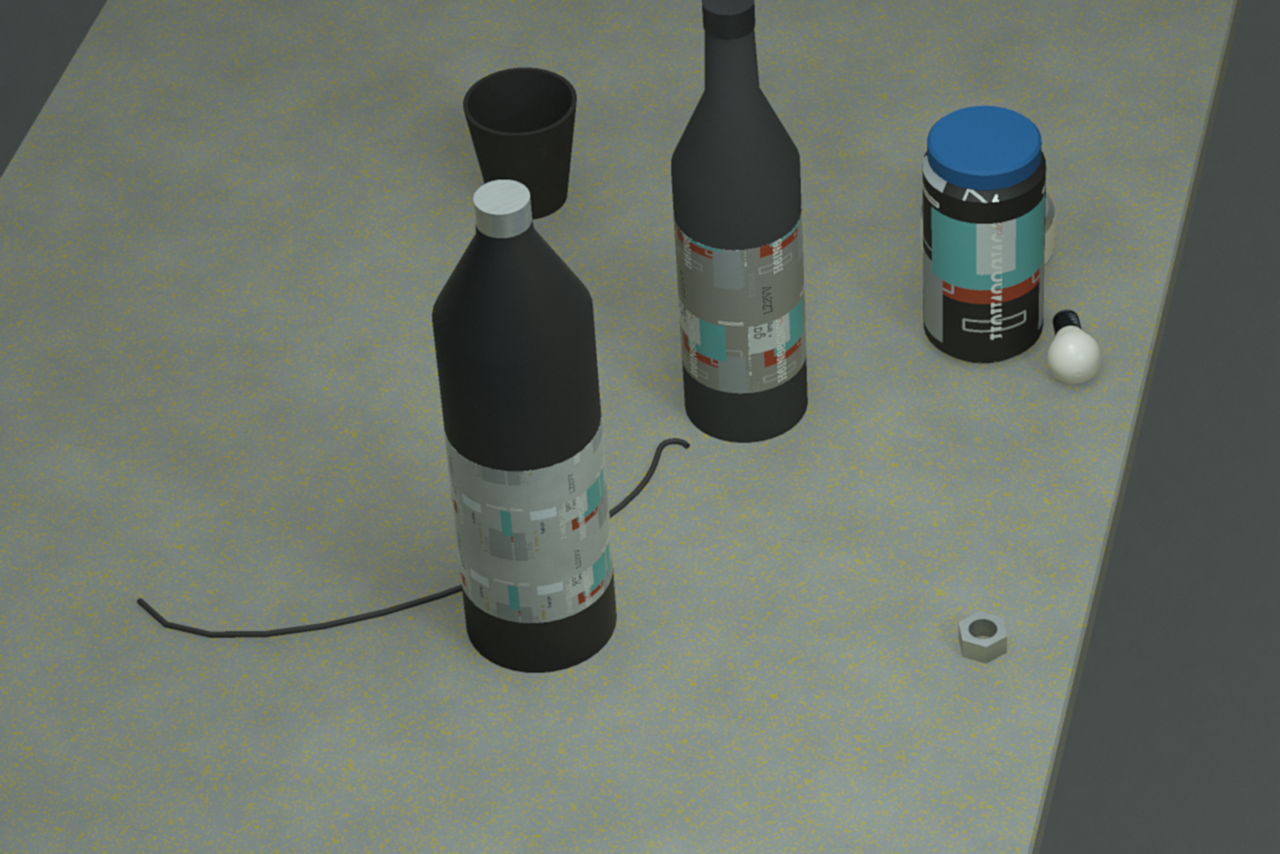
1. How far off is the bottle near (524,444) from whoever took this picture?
Approximately 2.17 m
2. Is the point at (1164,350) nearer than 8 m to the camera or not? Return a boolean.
True
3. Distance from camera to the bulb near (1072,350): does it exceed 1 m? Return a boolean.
True
